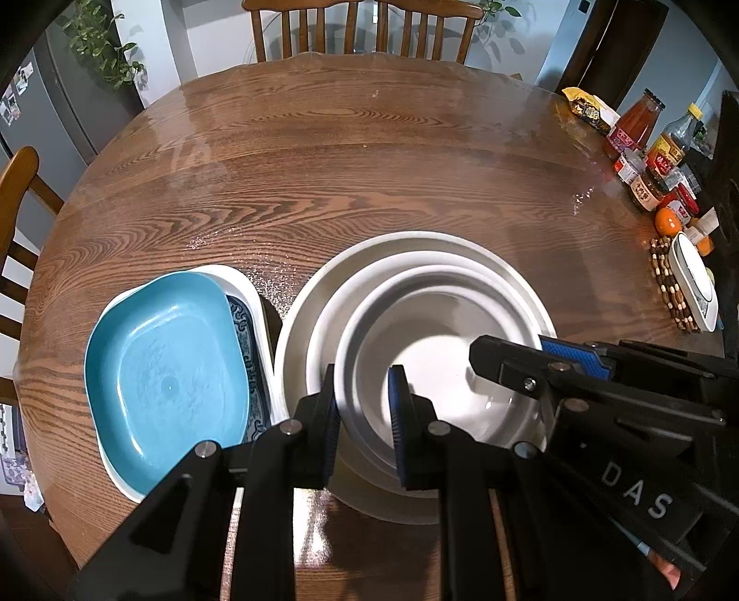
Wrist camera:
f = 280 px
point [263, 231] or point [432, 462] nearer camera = point [432, 462]
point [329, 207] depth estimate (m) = 0.216
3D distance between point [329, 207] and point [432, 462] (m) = 0.197
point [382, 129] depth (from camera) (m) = 0.267
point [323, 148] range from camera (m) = 0.246
